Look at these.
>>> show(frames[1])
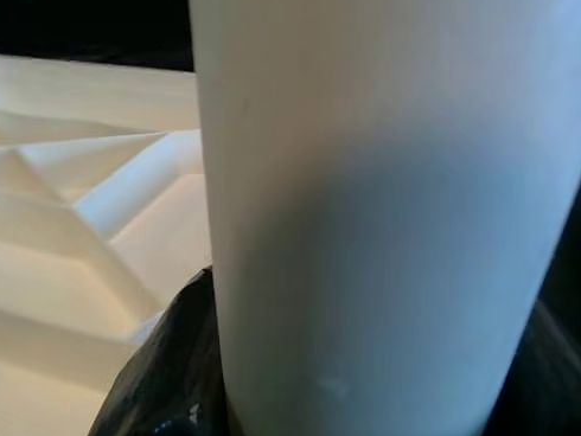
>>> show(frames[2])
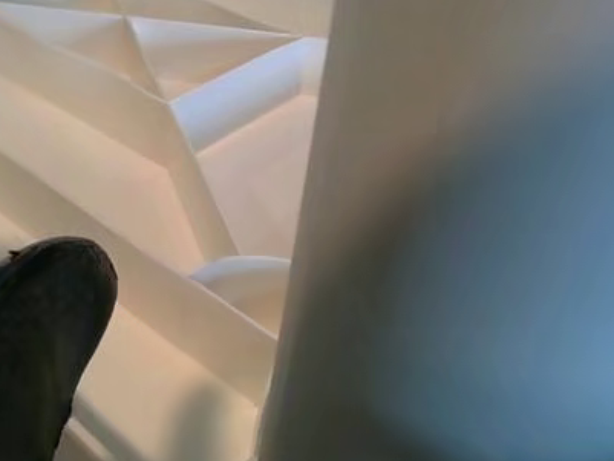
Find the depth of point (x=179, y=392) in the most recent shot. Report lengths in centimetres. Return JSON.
{"estimate_cm": 14.1}
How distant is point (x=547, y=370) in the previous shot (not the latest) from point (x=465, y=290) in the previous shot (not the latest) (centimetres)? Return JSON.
{"estimate_cm": 1.7}
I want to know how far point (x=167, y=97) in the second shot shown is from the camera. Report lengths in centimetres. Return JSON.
{"estimate_cm": 26.6}
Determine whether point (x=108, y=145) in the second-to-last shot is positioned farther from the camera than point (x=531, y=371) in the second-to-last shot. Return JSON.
{"estimate": true}
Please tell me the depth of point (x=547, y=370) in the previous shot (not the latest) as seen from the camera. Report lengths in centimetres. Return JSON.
{"estimate_cm": 5.7}
